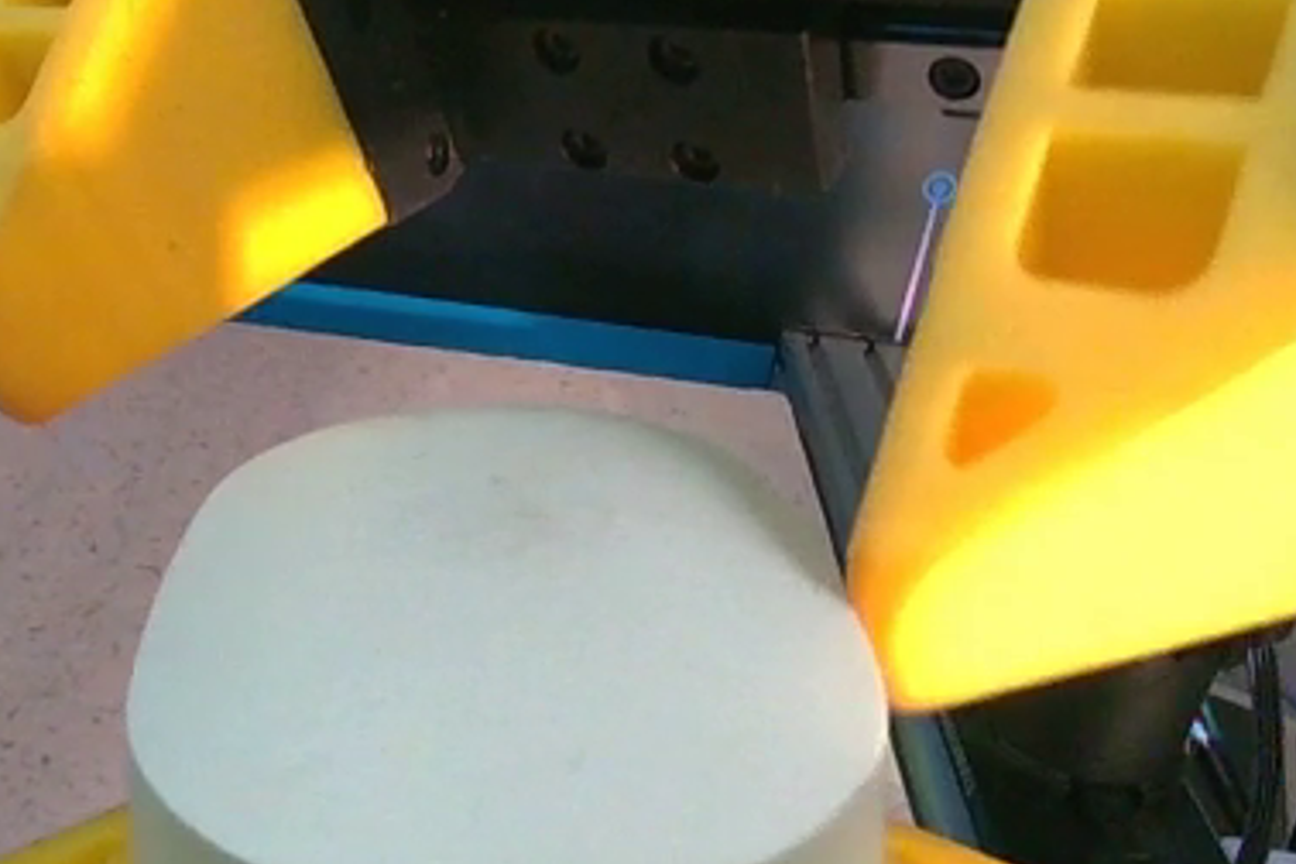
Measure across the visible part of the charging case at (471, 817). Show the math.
Actual size ≈ 3.5 cm
Edge pixels: (132, 817), (882, 817)
Size in the image = 882 − 132 = 750 px
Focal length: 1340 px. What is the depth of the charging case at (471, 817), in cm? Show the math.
Distance from the camera = focal length × actual size / size in the image = 1340 × 3.5 / 750 = 6.3 cm
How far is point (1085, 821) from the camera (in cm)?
38.8
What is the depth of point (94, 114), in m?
0.125
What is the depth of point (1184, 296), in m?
0.073
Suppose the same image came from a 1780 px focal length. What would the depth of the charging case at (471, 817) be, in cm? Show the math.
Distance from the camera = focal length × actual size / size in the image = 1780 × 3.5 / 750 = 8.3 cm
